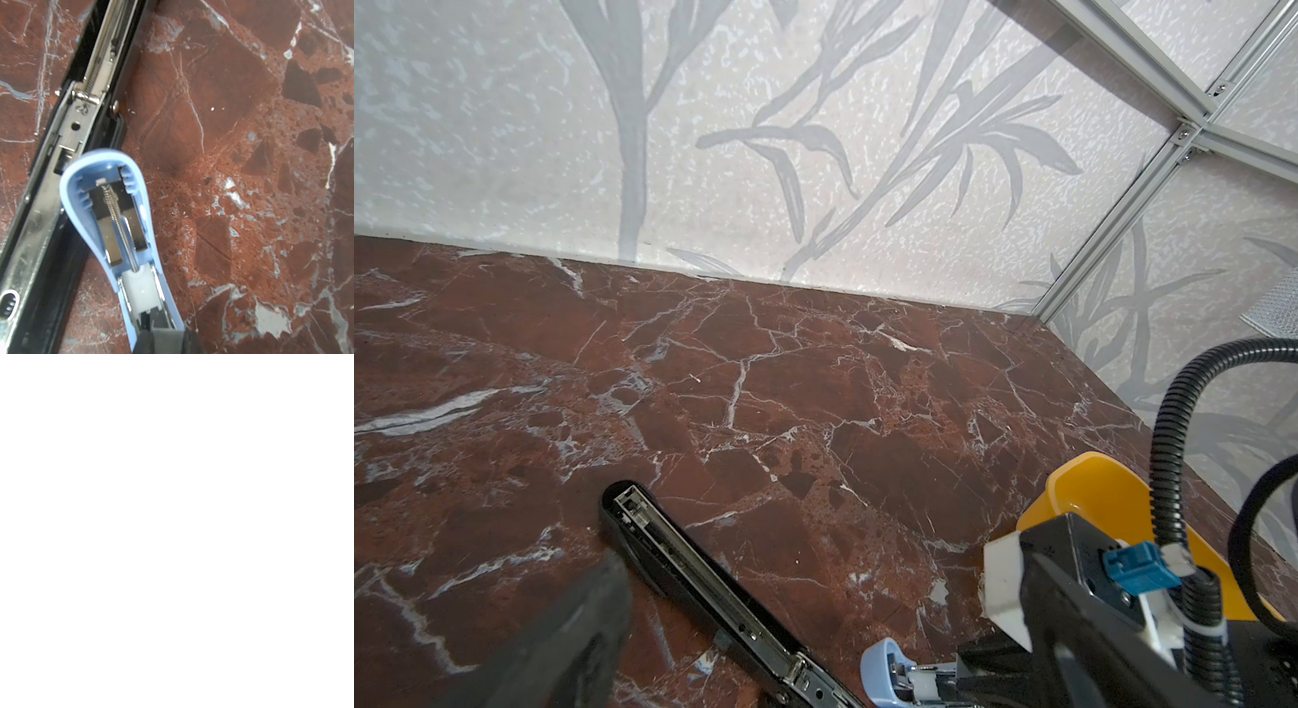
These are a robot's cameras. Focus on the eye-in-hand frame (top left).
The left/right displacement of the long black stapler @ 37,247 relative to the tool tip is 4.9 cm to the left.
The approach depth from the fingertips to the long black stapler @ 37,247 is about 1.8 cm.
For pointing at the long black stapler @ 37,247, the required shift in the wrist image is up.
